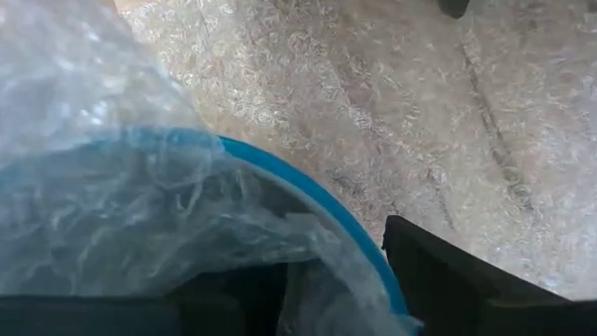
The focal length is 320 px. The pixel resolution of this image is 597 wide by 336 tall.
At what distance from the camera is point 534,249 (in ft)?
0.570

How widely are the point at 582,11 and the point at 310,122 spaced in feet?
0.519

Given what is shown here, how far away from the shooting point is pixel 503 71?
0.551 ft

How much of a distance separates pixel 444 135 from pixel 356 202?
0.191 ft

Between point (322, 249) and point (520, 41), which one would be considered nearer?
point (322, 249)

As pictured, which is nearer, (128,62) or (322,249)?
(322,249)

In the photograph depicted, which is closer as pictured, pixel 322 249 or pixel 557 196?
pixel 322 249

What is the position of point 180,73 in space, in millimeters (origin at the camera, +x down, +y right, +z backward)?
(-46, -58, -158)

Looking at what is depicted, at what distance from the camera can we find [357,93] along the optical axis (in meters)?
0.164

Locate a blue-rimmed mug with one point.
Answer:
(315, 207)

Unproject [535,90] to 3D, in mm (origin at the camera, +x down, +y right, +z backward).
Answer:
(-42, 127, -169)

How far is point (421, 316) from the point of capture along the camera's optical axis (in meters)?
0.080

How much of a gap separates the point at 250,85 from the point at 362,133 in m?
0.061

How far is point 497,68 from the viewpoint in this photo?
6.60 inches

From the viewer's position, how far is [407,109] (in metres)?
0.166

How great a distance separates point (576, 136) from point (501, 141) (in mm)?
44

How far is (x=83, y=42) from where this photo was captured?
0.496ft

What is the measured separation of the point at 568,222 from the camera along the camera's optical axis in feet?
0.571
